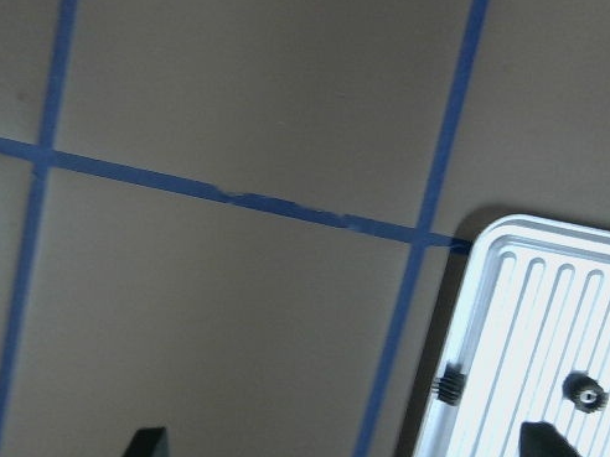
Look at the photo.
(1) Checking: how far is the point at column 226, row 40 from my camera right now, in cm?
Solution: About 34.3 cm.
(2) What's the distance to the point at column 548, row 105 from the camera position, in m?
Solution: About 0.358 m.
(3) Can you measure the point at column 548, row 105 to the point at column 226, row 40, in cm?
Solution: About 20.1 cm.
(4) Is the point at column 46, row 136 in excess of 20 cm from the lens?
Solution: Yes.
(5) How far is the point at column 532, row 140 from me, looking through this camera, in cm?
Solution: About 36.1 cm.
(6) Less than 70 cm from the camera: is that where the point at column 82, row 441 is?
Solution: Yes.
